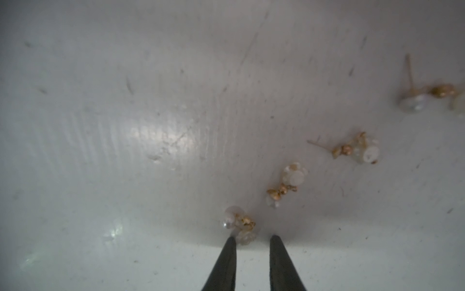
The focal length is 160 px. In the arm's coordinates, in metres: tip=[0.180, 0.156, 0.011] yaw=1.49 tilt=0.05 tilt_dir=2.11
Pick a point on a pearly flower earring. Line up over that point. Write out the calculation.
Pearly flower earring: pixel (236, 220)
Going straight down, the gripper lands at: (246, 243)
Gap right in the image ≈ -0.005 m
Gap up in the image ≈ 0.018 m
Image right, in the arm's axes = (cos(yaw), sin(yaw)) = (cos(1.49), sin(1.49)) = (0.081, 0.997)
Image up, in the arm's axes = (-sin(yaw), cos(yaw)) = (-0.997, 0.081)
Move = gap right × image right + gap up × image up = -0.005 × (0.081, 0.997) + 0.018 × (-0.997, 0.081) = (-0.018, -0.004) m
New position = tip + move = (0.180, 0.156) + (-0.018, -0.004) = (0.162, 0.152) m
Length of the move = √((-0.018)² + (-0.004)²) = 0.018 m
Lined up already (within 0.02 m)? 0.018 < 0.02, so yes
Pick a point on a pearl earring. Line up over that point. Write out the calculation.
Pearl earring: pixel (294, 173)
Going straight down, the gripper lands at: (246, 243)
Gap right in the image ≈ 0.021 m
Gap up in the image ≈ 0.046 m
Image right, in the arm's axes = (cos(yaw), sin(yaw)) = (cos(1.49), sin(1.49)) = (0.081, 0.997)
Image up, in the arm's axes = (-sin(yaw), cos(yaw)) = (-0.997, 0.081)
Move = gap right × image right + gap up × image up = 0.021 × (0.081, 0.997) + 0.046 × (-0.997, 0.081) = (-0.044, 0.025) m
New position = tip + move = (0.180, 0.156) + (-0.044, 0.025) = (0.136, 0.181) m
Length of the move = √((-0.044)² + 0.025²) = 0.051 m
Lined up already (within 0.02 m)? 0.051 ≥ 0.02, so no
